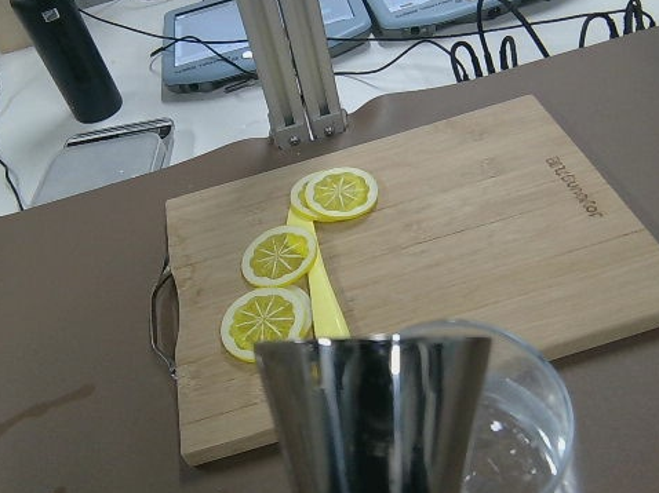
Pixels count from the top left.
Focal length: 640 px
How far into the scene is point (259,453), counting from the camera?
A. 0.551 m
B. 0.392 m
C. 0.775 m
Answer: B. 0.392 m
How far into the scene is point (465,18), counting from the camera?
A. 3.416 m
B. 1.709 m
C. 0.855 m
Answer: C. 0.855 m
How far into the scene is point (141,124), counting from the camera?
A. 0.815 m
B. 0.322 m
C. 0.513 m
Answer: A. 0.815 m
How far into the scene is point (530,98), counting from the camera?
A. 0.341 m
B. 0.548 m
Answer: B. 0.548 m
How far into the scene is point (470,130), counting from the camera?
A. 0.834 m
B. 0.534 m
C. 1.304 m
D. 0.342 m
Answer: B. 0.534 m
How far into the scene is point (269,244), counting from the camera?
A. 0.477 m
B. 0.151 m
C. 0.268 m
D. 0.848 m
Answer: A. 0.477 m
